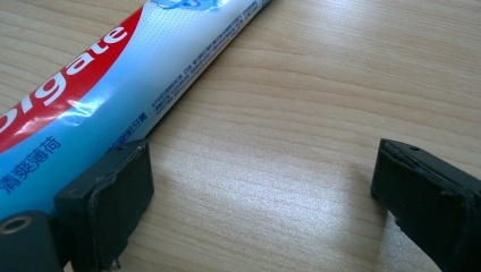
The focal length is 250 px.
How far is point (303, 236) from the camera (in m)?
0.095
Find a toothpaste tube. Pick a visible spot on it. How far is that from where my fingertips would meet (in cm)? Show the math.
Where the fingertips would meet: at (259, 150), depth ≈ 11.2 cm
Toothpaste tube: at (95, 108), depth ≈ 8.3 cm
Ahead = object depth - fingertip depth = 8.3 - 11.2 = -2.9 cm
Right of the fingertips ≈ -5.8 cm
Down from the fingertips ≈ -1.6 cm
Distance = √(ahead² + right² + down²) = √((-2.9)² + (-5.8)² + (-1.6)²) = 6.7 cm
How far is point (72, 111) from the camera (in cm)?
7.9
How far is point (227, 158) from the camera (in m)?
0.109
